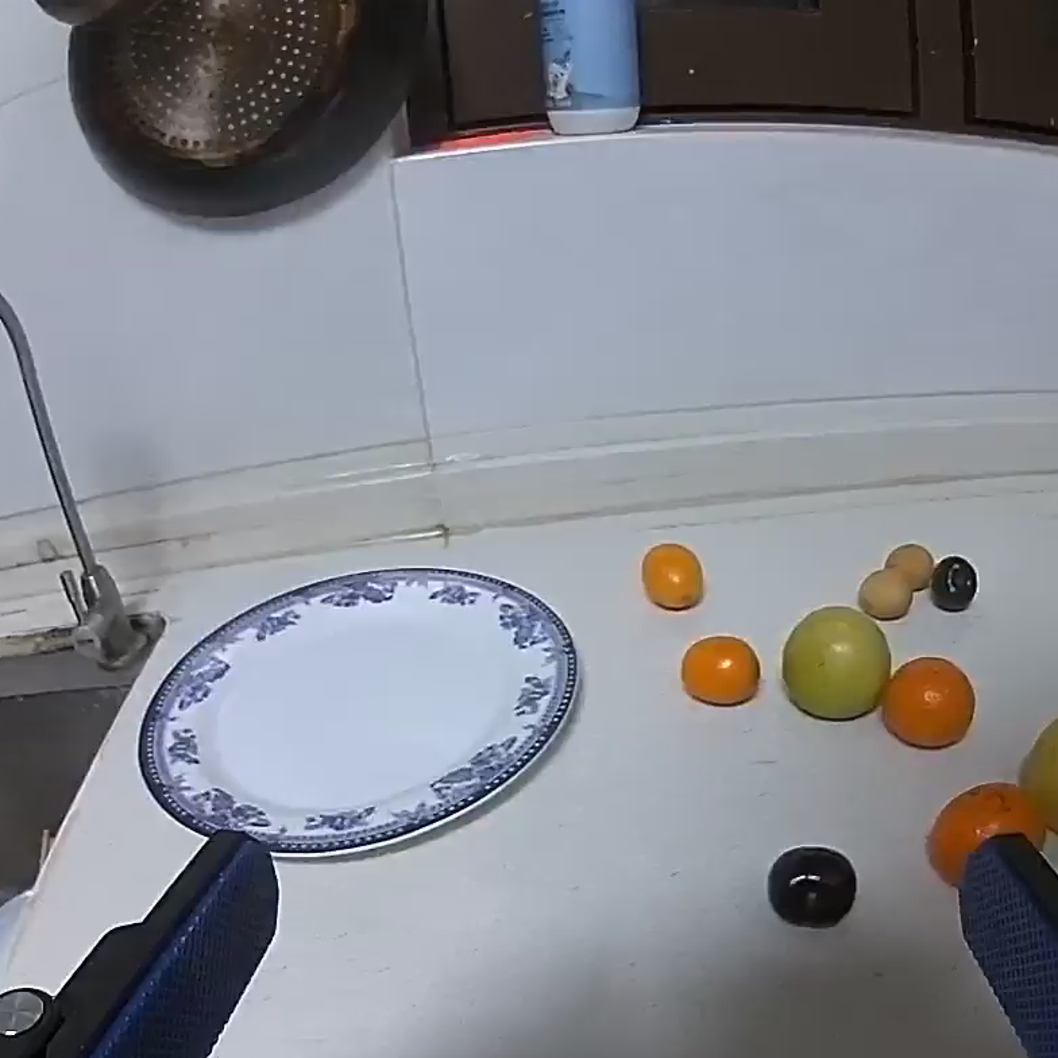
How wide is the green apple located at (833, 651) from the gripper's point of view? roughly 4.7 centimeters
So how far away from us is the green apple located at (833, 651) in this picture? roughly 34.2 centimeters
